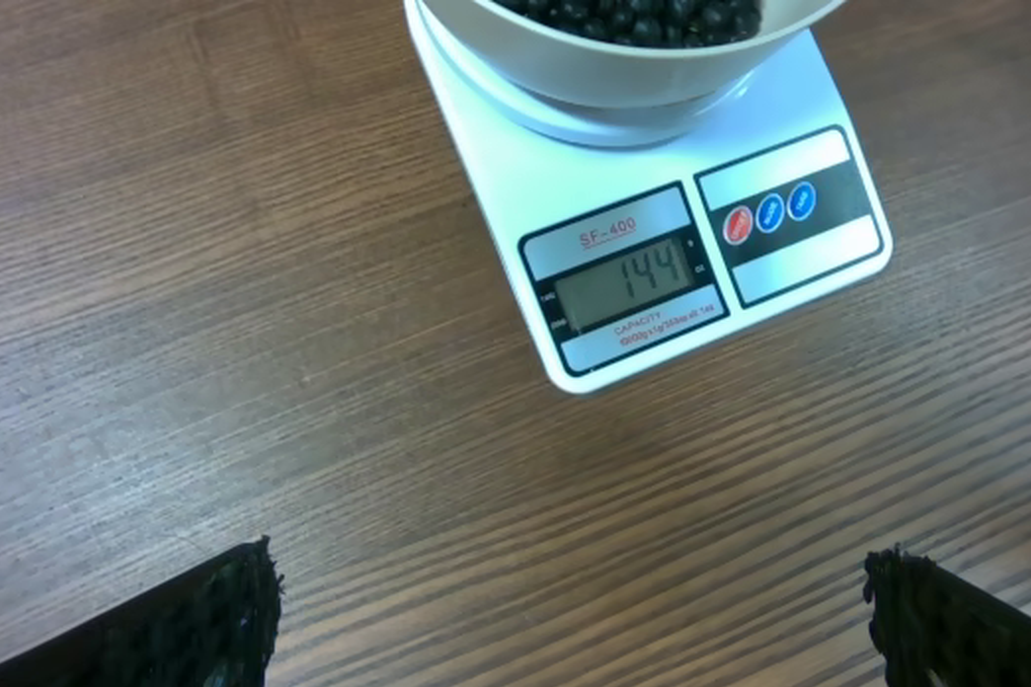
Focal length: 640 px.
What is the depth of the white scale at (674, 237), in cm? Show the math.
Actual span ≈ 14.9 cm
Edges: (480, 203), (824, 67)
Span in pixels = sqrt((824 - 480)^2 + (203 - 67)^2) = 370 px
Depth = focal length * actual span / span in pixels = 640 * 14.9 / 370 = 25.8 cm
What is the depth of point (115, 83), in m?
0.241
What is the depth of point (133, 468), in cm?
22.7
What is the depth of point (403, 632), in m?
0.234
